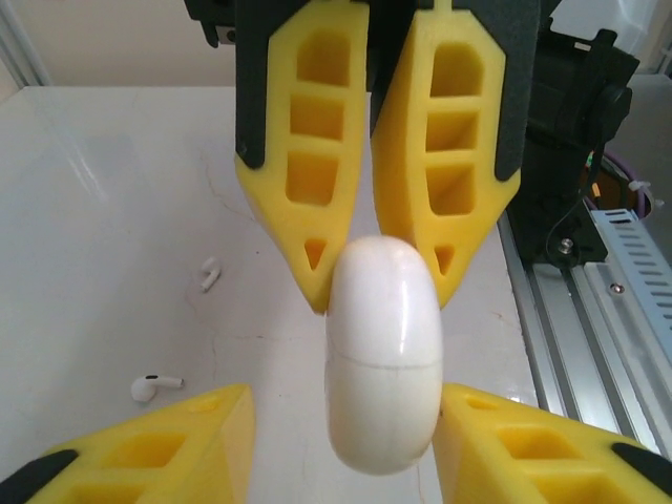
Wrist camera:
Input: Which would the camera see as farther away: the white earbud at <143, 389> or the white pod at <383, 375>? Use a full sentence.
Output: From the camera's viewpoint, the farther of the white earbud at <143, 389> and the white pod at <383, 375> is the white earbud.
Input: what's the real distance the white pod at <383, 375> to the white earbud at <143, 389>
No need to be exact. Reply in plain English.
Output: Straight-line distance, the white pod at <383, 375> to the white earbud at <143, 389>: 11 inches.
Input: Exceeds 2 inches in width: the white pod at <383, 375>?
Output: no
